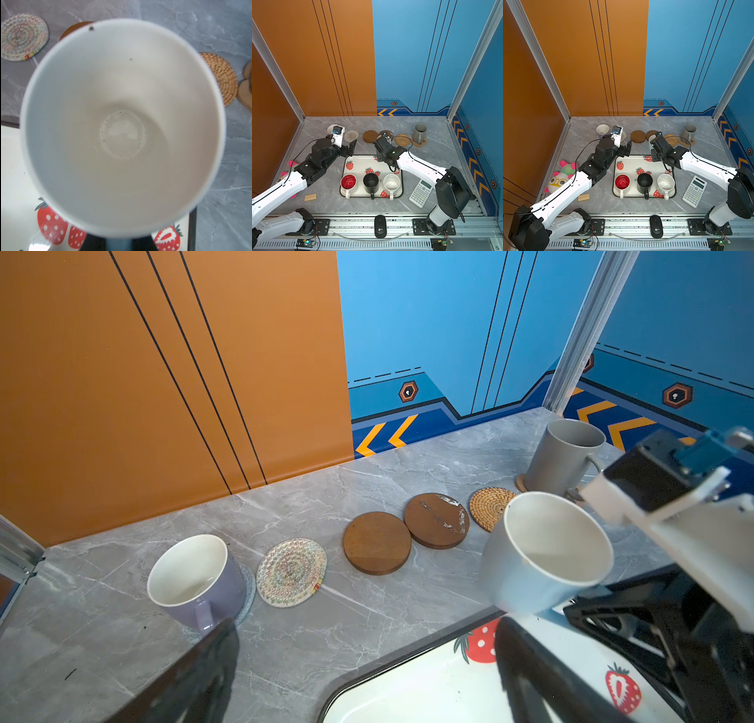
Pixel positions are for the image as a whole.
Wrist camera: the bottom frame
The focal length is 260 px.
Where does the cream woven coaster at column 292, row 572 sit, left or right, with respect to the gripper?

left

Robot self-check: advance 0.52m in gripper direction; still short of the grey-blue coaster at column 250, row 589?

No

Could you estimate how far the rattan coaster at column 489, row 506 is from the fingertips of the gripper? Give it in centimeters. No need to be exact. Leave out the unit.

44

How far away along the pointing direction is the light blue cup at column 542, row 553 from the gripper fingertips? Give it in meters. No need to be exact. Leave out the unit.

0.15

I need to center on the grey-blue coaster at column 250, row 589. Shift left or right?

left

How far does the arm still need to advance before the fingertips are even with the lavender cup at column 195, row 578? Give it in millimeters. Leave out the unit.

213

